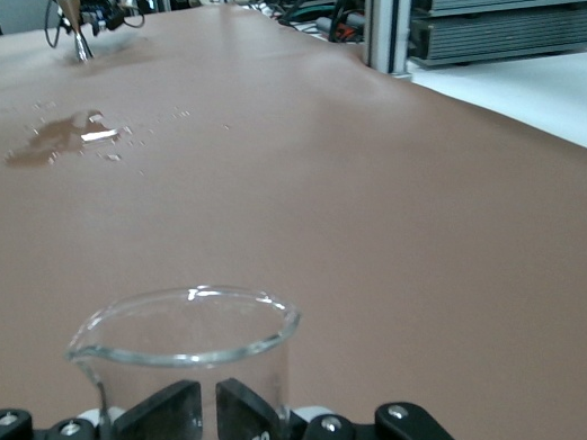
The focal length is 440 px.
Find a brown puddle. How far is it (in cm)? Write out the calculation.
Location: (70, 134)
Edge pixels: (6, 156), (102, 124)
Apparent size = √((102 - 6)² + (156 - 124)²) = 101 px
True size ≈ 11.1 cm
Depth = focal length · true size / apparent size = 440 · 11.1 / 101 = 48.4 cm
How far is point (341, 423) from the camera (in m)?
0.11
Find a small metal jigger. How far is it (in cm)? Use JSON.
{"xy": [70, 5], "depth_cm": 82.8}
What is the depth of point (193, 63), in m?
0.75
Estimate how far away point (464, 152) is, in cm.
35.4
